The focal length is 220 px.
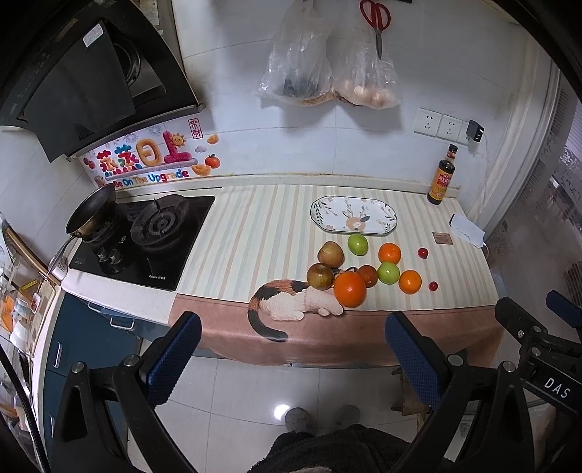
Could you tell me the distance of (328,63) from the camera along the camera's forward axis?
412 mm

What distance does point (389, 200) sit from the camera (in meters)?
0.730

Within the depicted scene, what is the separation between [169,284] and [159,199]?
38.6 centimetres

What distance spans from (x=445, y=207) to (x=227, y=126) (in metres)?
0.840

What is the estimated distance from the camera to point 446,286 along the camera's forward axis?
0.514 m

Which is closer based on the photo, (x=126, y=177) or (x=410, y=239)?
(x=410, y=239)

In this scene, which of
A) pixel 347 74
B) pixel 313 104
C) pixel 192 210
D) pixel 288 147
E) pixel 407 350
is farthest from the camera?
pixel 192 210

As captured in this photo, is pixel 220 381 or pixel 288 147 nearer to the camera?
pixel 288 147

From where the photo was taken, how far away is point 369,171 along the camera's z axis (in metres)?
0.733

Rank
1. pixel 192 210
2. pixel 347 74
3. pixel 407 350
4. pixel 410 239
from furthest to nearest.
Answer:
pixel 192 210, pixel 410 239, pixel 347 74, pixel 407 350

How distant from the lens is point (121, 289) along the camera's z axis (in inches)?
22.06

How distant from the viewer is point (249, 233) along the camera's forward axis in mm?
666

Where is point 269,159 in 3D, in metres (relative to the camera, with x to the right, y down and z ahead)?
(-0.081, -0.307, 0.736)

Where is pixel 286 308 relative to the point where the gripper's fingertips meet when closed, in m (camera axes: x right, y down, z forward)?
(-0.014, 0.110, 0.386)

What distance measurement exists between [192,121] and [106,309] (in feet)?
2.303

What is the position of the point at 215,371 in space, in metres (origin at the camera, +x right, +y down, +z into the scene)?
(-0.449, 0.714, 1.090)

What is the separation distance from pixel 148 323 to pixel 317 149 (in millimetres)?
758

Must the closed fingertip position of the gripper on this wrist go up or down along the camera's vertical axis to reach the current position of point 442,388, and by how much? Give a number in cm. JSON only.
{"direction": "down", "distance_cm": 1.7}

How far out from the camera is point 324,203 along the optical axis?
2.332ft

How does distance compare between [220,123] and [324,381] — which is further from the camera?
[324,381]

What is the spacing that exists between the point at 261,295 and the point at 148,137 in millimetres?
725

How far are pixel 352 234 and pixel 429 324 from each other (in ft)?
1.105

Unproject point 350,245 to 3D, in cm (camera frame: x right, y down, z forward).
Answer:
(15.3, -0.5, 58.5)

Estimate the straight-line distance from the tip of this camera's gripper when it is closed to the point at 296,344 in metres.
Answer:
0.388

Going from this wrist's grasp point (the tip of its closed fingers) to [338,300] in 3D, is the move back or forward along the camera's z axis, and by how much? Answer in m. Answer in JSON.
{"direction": "forward", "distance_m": 0.357}

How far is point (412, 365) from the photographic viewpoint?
0.256 ft

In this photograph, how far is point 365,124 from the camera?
0.589 m
